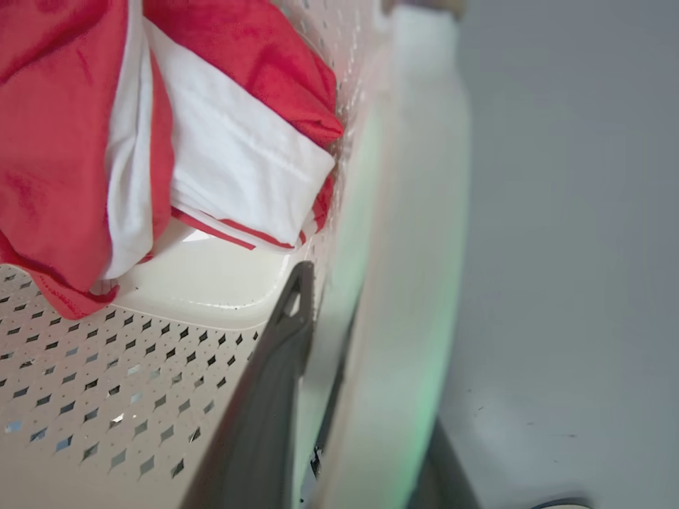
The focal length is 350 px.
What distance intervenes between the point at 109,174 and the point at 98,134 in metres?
0.03

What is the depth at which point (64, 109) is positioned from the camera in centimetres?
17.6

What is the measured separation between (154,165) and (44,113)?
5.9 cm

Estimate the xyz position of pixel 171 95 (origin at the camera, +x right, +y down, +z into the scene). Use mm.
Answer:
(-99, -95, 201)

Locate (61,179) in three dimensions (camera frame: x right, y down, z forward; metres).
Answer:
(-0.162, -0.044, 0.194)

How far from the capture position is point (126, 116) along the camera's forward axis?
0.19 meters

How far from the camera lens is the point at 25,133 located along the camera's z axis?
177 millimetres

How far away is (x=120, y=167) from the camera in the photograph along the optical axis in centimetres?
19.5

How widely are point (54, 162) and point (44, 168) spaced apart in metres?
0.01

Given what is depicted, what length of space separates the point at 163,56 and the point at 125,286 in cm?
18.7

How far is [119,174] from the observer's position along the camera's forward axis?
196mm

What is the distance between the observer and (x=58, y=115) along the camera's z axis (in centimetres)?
17.6

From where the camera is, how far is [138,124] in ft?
0.63

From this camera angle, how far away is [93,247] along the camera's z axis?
0.21 meters

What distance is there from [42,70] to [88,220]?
0.272 ft

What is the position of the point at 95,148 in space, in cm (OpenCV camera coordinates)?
(-13.3, -5.8, 18.2)

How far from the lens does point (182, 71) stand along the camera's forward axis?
196 millimetres
